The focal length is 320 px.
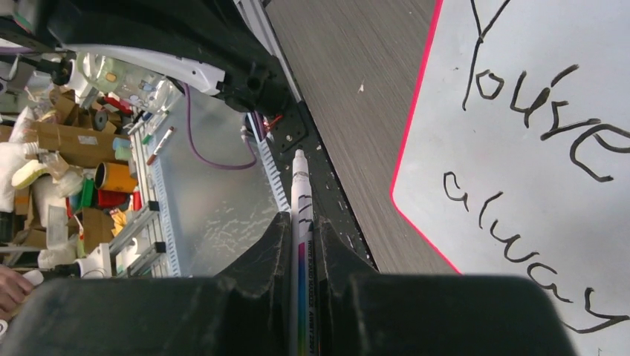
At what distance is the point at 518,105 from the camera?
221mm

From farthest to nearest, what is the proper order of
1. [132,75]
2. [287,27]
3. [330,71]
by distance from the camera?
[132,75]
[287,27]
[330,71]

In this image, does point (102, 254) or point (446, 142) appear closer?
point (446, 142)

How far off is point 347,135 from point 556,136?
0.328 m

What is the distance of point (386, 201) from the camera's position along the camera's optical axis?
0.460 m

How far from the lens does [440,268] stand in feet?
1.320

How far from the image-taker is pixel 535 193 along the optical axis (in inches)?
9.40

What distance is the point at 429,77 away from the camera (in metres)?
0.277

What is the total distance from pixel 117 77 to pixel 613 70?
34.54 inches

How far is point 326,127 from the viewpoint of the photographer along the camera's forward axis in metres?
0.542

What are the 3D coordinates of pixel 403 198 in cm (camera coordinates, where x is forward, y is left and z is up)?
(39.8, -11.4, -2.0)

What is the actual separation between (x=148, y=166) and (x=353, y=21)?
685 millimetres

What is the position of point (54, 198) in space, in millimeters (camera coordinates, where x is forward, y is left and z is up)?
(2624, 2118, -133)

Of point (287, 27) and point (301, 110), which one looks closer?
point (301, 110)

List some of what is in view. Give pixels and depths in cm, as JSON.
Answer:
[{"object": "white marker", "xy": [300, 189], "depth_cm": 15.6}, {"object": "lettering", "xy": [527, 111], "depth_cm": 21.7}]

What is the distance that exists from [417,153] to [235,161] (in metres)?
0.434

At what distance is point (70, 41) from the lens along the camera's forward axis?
149mm

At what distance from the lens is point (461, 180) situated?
298mm
